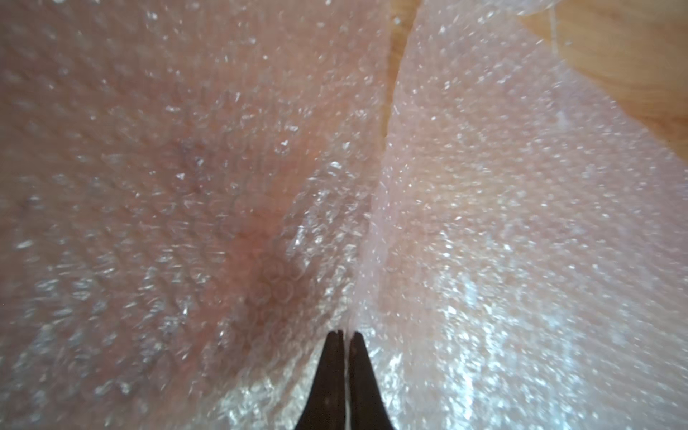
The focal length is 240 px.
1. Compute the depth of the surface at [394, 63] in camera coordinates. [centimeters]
I'd estimate 14.0 cm.
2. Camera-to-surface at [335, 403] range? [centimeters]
The camera is 6.3 cm from the surface at [335, 403].
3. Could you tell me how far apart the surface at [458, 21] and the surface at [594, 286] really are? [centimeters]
About 19.9 cm apart.
